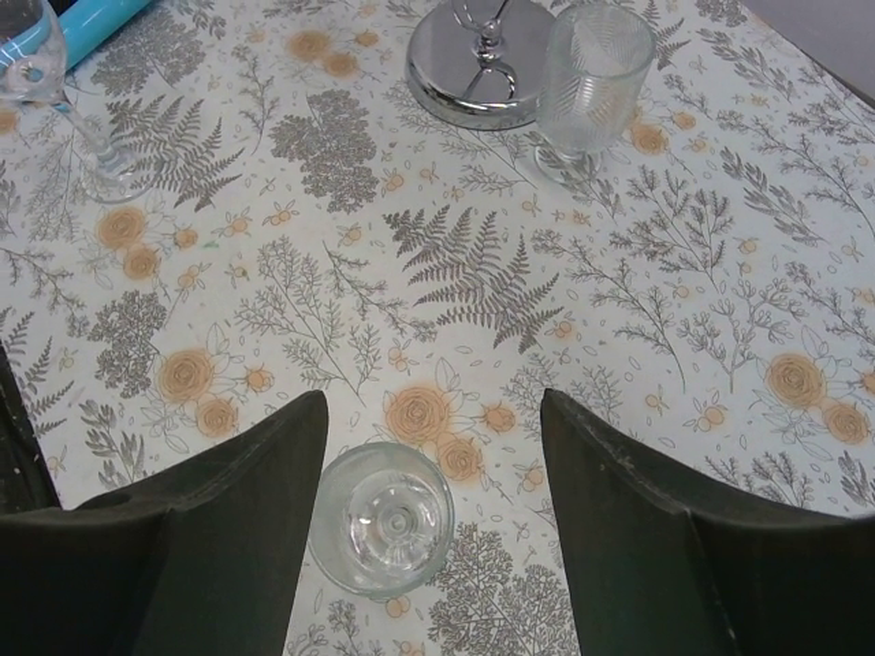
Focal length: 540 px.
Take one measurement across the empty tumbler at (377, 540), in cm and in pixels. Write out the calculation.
Actual size ≈ 6.6 cm
Endpoints: (362, 594), (404, 446)
Size in the image = sqrt((404 - 362)^2 + (594 - 446)^2) = 154 px
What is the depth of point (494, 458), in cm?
35.9
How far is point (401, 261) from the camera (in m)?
0.414
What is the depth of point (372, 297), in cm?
40.4
